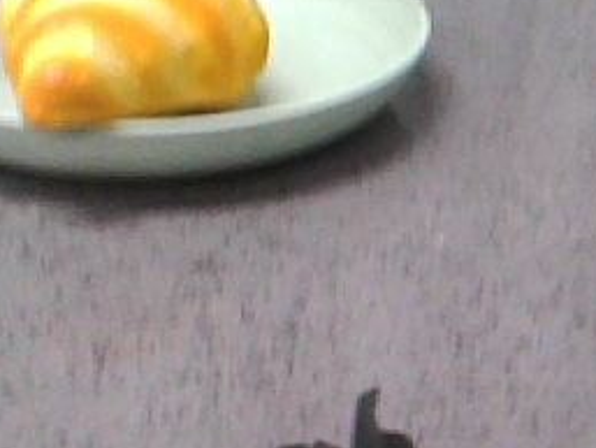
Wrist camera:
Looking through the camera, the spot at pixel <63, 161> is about 32.5 cm away.
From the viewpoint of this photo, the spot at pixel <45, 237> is 31.8 cm away.
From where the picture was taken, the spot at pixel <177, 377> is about 26.1 cm away.
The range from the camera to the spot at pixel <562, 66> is 44.0 cm.
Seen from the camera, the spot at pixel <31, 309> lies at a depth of 28.5 cm.
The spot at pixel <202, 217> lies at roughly 32.8 cm from the camera.
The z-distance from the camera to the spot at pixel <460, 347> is 27.2 cm.
